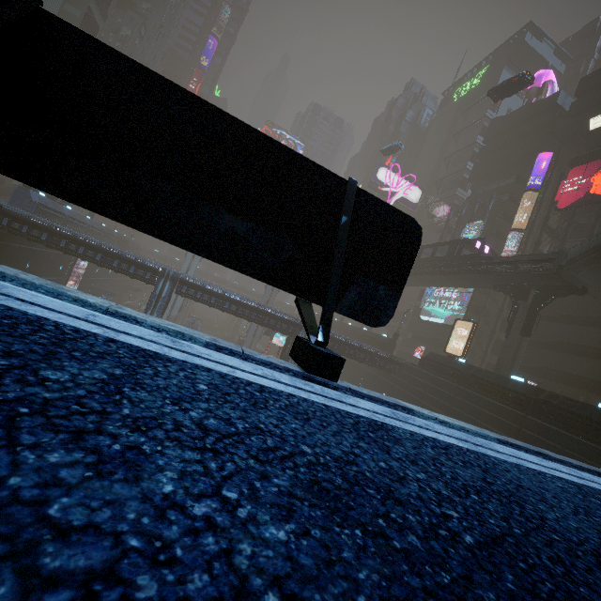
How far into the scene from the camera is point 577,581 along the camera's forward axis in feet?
3.88

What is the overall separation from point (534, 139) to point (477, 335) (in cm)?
2916

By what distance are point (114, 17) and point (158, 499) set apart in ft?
308

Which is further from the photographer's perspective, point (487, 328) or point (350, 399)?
point (487, 328)

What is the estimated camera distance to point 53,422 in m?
0.91

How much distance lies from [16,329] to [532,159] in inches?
2323

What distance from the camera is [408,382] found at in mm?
32656

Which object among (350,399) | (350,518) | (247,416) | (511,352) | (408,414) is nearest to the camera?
(350,518)

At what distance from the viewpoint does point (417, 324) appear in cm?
5088

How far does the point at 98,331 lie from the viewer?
190cm

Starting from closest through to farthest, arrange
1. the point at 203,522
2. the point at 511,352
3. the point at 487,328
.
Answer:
the point at 203,522, the point at 511,352, the point at 487,328

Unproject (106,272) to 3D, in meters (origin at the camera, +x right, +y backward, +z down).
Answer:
(-33.33, -51.66, -4.76)

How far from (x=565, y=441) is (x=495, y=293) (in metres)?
29.6

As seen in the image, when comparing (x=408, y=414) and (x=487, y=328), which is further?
(x=487, y=328)

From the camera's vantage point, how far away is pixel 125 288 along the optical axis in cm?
6394

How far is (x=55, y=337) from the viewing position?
155 cm

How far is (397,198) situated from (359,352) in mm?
52447

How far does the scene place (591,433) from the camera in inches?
701

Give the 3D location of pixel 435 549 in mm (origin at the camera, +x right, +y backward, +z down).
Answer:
(459, -1023, 849)

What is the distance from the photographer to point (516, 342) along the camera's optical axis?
89.1 feet

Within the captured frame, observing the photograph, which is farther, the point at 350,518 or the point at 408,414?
the point at 408,414

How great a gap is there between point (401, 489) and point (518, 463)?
244cm

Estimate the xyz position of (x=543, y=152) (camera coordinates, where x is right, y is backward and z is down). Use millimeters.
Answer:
(32338, -40031, -19703)
